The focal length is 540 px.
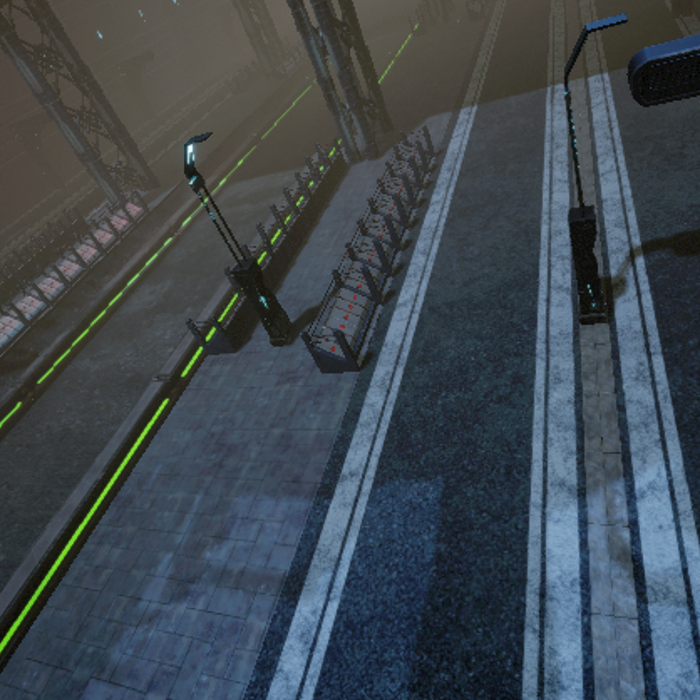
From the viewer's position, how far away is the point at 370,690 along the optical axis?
777 cm

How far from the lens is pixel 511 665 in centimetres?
735

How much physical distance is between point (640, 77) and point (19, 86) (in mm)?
41397

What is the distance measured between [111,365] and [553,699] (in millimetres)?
16561

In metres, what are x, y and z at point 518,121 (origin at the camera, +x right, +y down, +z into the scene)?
(6.28, -8.56, 19.12)

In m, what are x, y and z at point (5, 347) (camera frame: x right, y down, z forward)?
(-12.83, -0.19, 20.35)

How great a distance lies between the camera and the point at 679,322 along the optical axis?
10146 millimetres

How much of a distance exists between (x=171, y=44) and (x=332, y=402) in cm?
5017

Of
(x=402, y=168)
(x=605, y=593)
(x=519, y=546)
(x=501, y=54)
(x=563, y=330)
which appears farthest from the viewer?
(x=501, y=54)

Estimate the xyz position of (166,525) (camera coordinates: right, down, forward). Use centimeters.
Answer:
(-368, 346, 1126)

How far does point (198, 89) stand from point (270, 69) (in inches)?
491

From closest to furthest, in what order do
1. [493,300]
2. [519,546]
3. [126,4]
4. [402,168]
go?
[519,546] < [493,300] < [402,168] < [126,4]

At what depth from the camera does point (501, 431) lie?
9.90 m

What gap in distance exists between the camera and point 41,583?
12542 millimetres

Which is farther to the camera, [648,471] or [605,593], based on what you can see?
[648,471]

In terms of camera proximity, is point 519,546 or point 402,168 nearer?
point 519,546

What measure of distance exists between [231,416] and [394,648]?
6564mm

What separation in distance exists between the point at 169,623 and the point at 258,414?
14.6 ft

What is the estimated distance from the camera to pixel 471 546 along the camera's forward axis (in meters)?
8.63

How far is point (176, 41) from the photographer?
49.2 m

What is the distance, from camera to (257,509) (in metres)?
10.7

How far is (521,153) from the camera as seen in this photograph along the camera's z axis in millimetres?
17251

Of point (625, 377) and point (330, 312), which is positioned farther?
point (330, 312)
